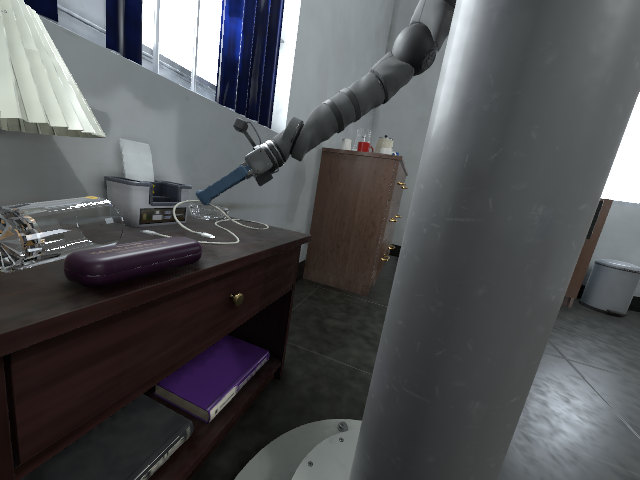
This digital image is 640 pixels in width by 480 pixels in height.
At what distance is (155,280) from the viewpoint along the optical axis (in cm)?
29.8

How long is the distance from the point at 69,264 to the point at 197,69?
0.786m

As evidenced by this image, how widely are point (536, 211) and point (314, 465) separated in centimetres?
48.5

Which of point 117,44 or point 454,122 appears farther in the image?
point 117,44

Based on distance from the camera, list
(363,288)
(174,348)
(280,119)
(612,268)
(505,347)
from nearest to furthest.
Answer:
(505,347), (174,348), (280,119), (363,288), (612,268)

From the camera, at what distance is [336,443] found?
1.544ft

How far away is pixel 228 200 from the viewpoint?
870 mm

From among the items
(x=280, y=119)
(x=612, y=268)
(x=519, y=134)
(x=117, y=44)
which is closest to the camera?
(x=519, y=134)

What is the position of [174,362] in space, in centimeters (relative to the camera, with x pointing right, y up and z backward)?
(-20.4, -17.2, -36.7)

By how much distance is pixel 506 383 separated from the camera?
8.75 inches

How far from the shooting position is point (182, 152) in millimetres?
668

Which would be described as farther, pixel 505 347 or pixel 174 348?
pixel 174 348

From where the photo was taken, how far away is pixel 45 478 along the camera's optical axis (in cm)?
38.9

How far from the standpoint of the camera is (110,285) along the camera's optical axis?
10.51 inches

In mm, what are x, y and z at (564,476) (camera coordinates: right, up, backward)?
(586, -567, -628)

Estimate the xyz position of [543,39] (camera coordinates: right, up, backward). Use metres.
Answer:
(0.153, 0.137, -0.179)

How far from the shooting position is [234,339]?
2.568 ft

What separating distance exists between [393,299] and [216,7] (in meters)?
1.035

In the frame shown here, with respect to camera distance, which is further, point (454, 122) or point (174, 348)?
point (174, 348)

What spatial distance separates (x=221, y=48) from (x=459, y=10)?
2.377ft

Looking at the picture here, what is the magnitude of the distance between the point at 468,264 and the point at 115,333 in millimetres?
354

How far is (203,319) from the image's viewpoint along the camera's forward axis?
40.5 centimetres

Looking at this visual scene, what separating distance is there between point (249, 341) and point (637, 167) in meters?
3.094
